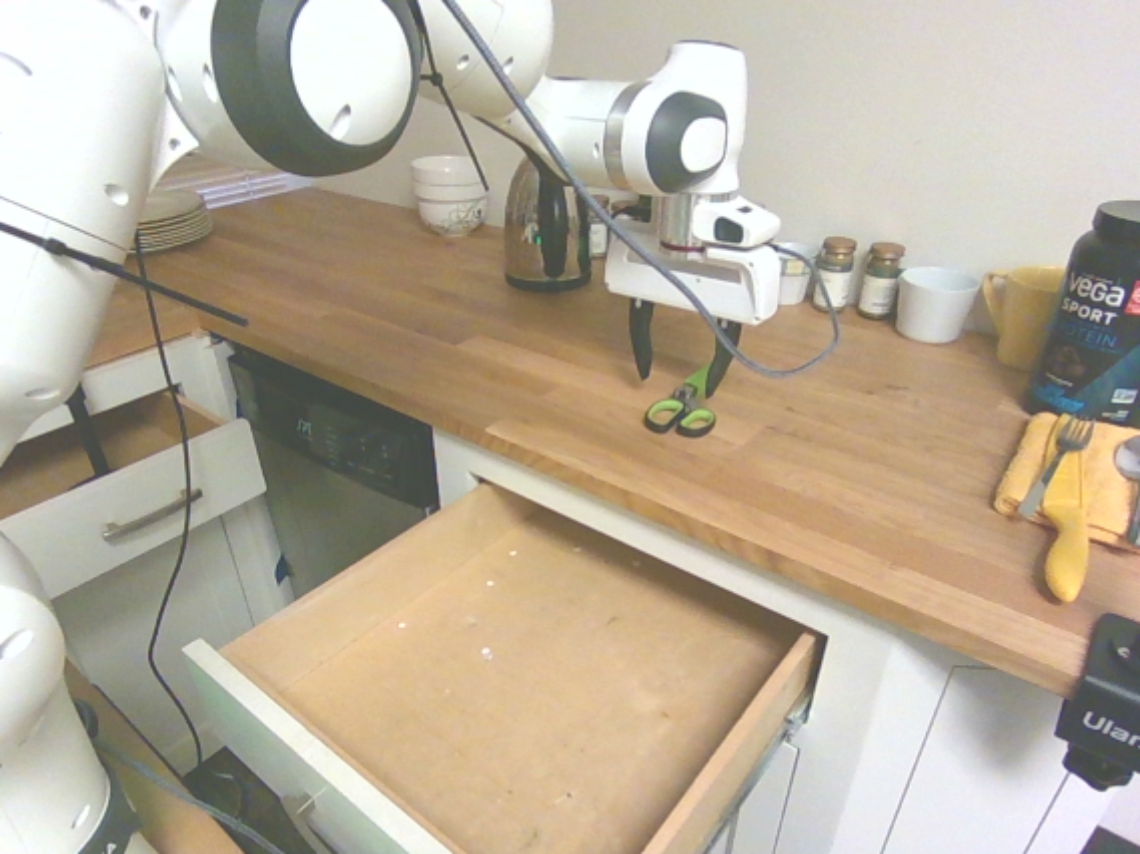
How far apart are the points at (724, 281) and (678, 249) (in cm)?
5.7
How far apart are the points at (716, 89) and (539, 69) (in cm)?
24.7
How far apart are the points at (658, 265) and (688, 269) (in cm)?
3.7
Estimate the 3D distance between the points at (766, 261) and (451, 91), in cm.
37.6
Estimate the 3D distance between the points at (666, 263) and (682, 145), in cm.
17.5
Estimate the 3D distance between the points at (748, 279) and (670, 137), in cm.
17.5
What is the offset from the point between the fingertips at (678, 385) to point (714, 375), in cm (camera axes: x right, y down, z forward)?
3.1, -0.6, -4.9
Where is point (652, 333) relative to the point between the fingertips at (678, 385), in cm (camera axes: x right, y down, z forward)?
-3.1, -5.9, -0.4
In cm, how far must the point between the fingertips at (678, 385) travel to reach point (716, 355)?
7.2
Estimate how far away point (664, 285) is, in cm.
83.7
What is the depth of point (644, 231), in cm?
83.1
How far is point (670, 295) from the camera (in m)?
0.836
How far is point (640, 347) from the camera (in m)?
0.898
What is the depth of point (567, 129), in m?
0.707
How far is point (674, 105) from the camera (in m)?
0.653
